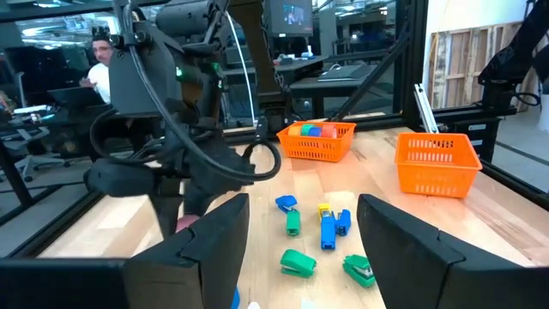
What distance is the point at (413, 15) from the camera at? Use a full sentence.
In this image, the depth of the point at (413, 15) is roughly 26.1 inches.
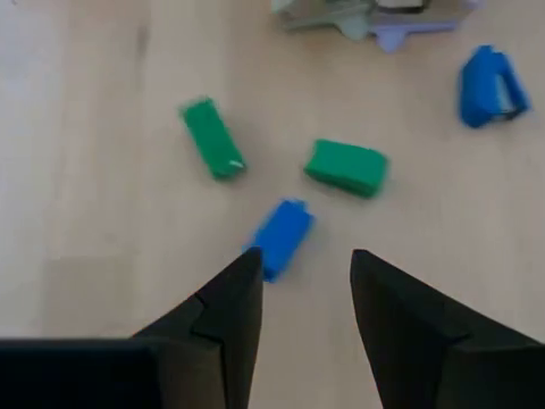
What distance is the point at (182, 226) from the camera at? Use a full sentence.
In this image, the depth of the point at (182, 226) is roughly 7.3 inches.
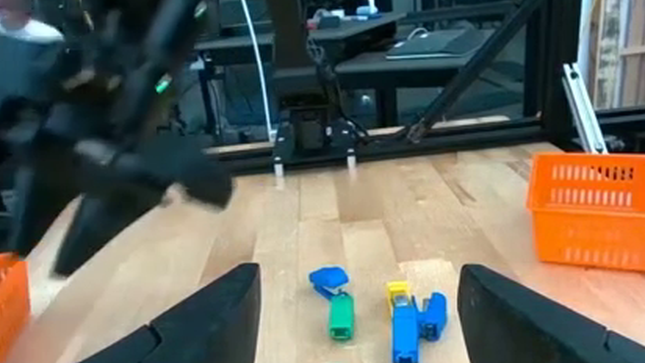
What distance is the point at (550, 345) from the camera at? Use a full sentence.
In this image, the depth of the point at (550, 345) is roughly 2.8 inches.
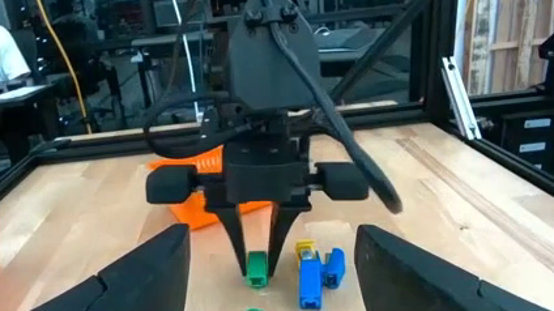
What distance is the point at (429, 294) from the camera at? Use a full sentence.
In this image, the depth of the point at (429, 294) is roughly 3.0 inches.
